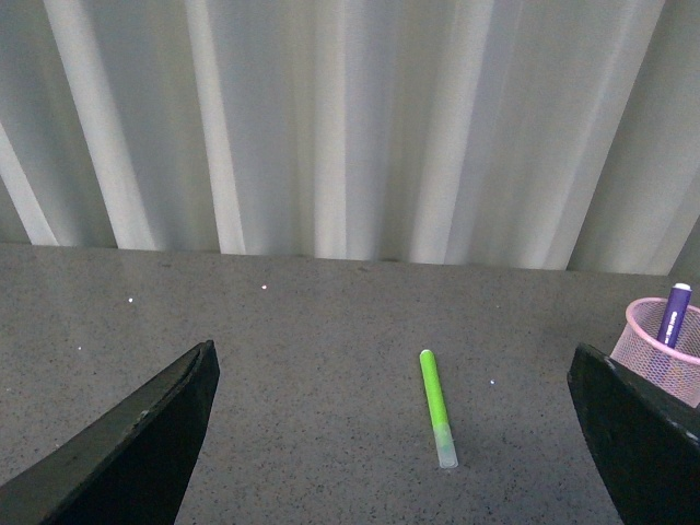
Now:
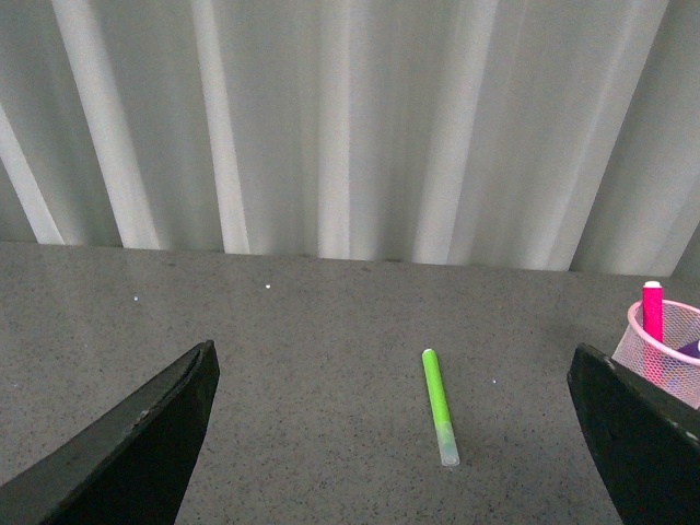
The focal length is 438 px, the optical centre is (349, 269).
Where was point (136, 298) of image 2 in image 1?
[130, 299]
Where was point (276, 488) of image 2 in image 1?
[272, 492]
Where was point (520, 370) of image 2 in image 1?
[518, 370]
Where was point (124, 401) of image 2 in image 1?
on the gripper
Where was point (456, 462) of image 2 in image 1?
[454, 464]
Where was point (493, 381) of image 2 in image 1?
[491, 381]
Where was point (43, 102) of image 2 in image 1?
[35, 102]
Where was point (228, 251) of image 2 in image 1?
[223, 251]
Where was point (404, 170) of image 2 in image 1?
[400, 169]
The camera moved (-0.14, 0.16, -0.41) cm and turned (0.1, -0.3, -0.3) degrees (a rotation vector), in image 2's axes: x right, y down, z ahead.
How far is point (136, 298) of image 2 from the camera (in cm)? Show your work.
Match in image 1: (130, 299)
Lens distortion: small
Without the rotation = (130, 299) rotated by (-0.1, 0.3, 0.3) degrees = (133, 299)
Disparity in x = 133 - 136 = -3 px, too small to triangulate
Estimated depth ≈ 56.4 cm
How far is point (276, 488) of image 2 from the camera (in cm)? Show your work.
Match in image 1: (272, 492)
Lens distortion: small
Without the rotation = (272, 492) rotated by (-0.1, 0.3, 0.3) degrees = (273, 492)
Disparity in y = 492 - 488 = 4 px, too small to triangulate
Estimated depth ≈ 34.6 cm
